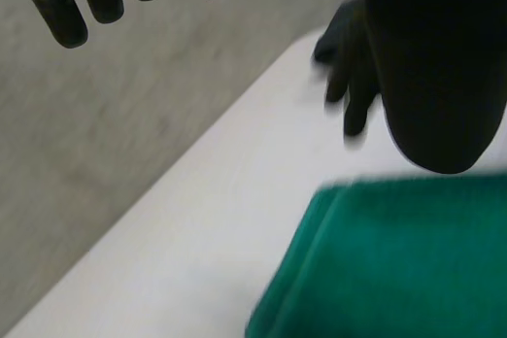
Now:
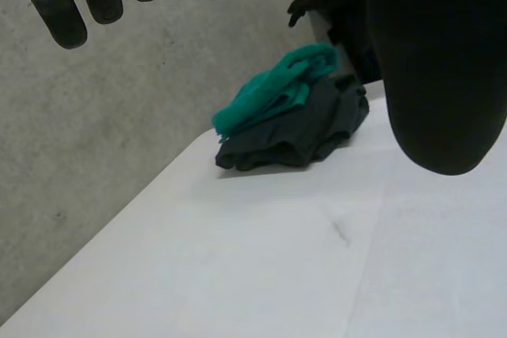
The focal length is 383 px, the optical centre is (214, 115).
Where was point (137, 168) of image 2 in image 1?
[232, 78]
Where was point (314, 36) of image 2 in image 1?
out of view
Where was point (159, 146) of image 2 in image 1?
[253, 55]
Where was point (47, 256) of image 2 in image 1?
[155, 159]
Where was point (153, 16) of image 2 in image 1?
out of view
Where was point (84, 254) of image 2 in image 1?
[188, 157]
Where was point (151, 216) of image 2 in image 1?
[249, 120]
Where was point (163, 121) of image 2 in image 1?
[255, 30]
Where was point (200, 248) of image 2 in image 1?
[302, 145]
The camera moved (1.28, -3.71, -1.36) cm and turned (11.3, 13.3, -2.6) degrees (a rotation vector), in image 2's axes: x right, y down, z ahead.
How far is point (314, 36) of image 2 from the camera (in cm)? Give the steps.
Match in image 1: out of view, so can't triangulate
Depth by eye ≈ 169.9 cm
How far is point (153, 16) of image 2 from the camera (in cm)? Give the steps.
Match in image 1: out of view, so can't triangulate
Depth by eye ≈ 98.4 cm
